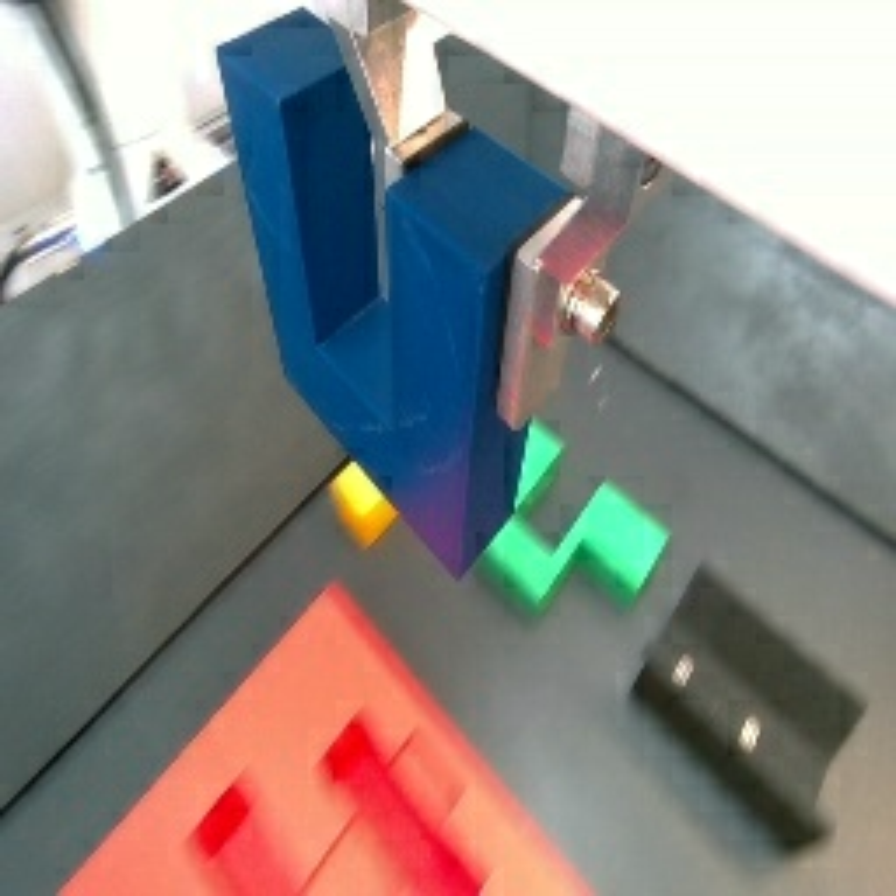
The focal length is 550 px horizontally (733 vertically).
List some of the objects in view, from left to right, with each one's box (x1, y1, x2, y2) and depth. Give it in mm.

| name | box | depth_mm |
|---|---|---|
| red plastic board | [63, 584, 592, 896] | 330 |
| yellow block | [329, 462, 399, 550] | 436 |
| green block | [480, 420, 668, 616] | 425 |
| black metal bracket | [634, 570, 864, 847] | 381 |

